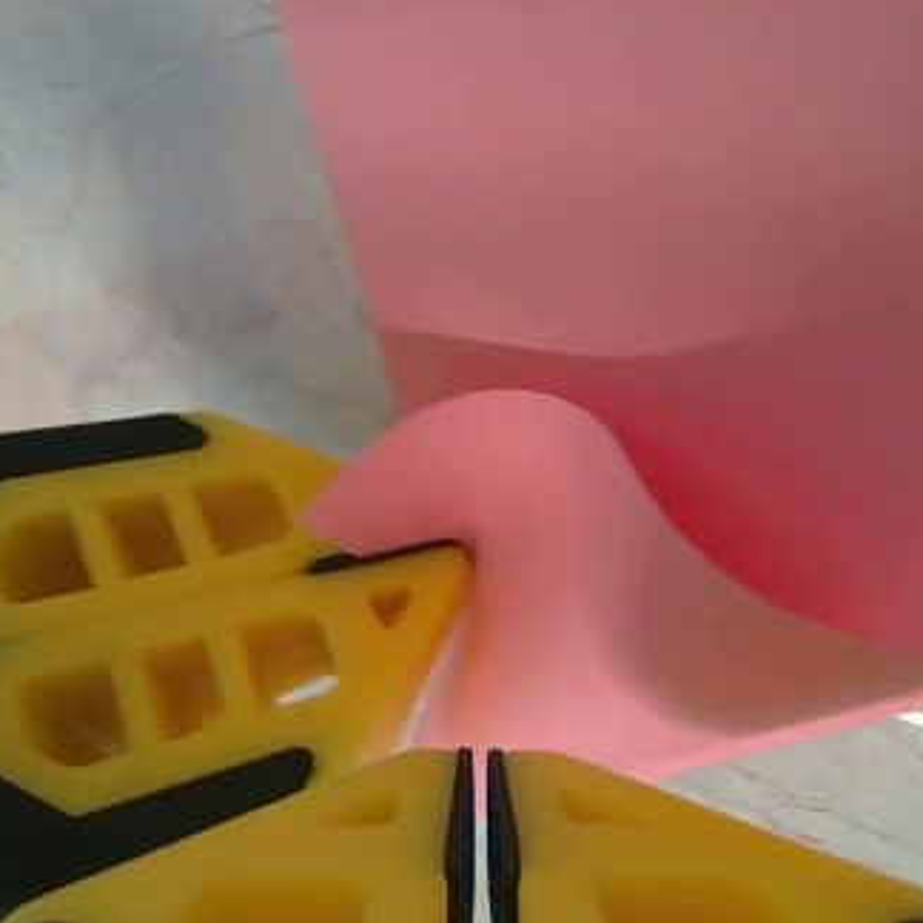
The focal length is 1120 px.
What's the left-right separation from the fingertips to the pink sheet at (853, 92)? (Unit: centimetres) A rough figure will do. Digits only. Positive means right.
3
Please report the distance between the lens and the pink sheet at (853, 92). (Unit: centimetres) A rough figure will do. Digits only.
9
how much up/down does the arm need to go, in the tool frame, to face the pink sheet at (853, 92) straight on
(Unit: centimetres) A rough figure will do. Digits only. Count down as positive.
-5
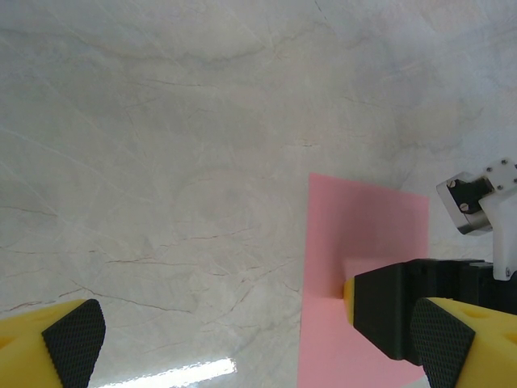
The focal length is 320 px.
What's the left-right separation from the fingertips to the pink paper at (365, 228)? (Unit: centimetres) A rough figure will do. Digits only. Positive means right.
10
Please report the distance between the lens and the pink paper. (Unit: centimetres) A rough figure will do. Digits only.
28
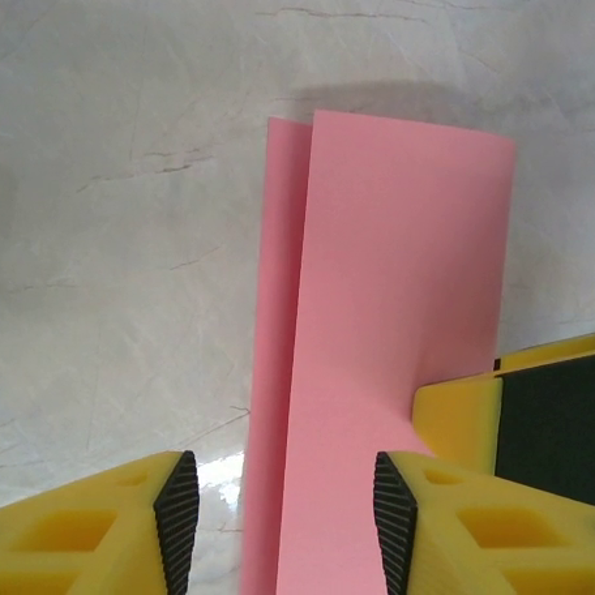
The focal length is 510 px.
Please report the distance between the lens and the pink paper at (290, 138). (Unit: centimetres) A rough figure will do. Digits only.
16
